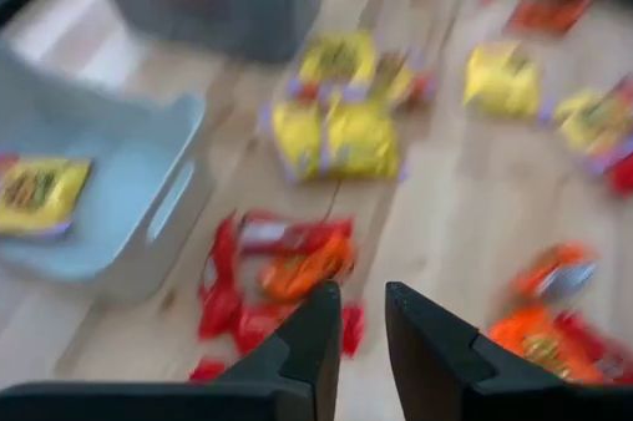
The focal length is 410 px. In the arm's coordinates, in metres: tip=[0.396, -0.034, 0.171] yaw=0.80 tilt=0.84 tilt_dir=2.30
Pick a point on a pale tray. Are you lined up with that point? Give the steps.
Pale tray: at (162, 148)
Going straight down, the gripper lands at: (322, 382)
Error right in the picture: about -0.133 m
Error up in the picture: about 0.175 m
Picture right, in the arm's axes = (cos(yaw), sin(yaw)) = (cos(0.80), sin(0.80)) = (0.697, 0.717)
Picture up, in the arm's axes = (-sin(yaw), cos(yaw)) = (-0.717, 0.697)
Move = error right * picture right + error up * picture up = -0.133 * (0.697, 0.717) + 0.175 * (-0.717, 0.697) = (-0.218, 0.027) m
New position = tip + move = (0.396, -0.034) + (-0.218, 0.027) = (0.178, -0.007) m
Distance to move = sqrt((-0.218)^2 + 0.027^2) = 0.220 m
Lined up (within 0.02 m)? 0.220 >= 0.02, so no
